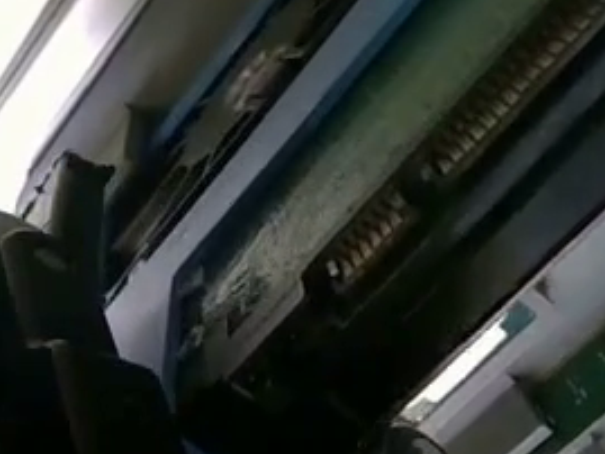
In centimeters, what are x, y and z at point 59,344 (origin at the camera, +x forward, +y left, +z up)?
(9.4, 2.6, -1.3)

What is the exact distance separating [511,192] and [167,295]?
2.11 inches

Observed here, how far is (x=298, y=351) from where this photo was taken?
4.56 inches

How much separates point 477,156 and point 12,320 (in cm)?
5.9

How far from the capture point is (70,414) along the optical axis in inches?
3.32

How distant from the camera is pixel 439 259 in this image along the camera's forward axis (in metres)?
0.11

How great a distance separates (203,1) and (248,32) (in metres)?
0.01

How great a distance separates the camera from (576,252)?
0.25m

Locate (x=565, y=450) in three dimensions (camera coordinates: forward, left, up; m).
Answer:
(0.253, -0.071, -0.062)

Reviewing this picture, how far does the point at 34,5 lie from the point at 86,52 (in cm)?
1.7

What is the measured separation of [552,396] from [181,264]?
6.14 inches

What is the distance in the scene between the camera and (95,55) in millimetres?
225

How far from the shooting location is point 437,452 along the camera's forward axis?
0.419 ft

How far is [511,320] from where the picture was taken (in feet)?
0.83

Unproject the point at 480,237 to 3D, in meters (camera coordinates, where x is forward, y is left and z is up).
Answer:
(0.113, -0.021, -0.001)

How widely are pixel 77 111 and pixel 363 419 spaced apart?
0.13 metres

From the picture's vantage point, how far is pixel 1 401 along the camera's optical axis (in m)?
0.10

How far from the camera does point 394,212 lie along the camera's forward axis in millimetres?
113
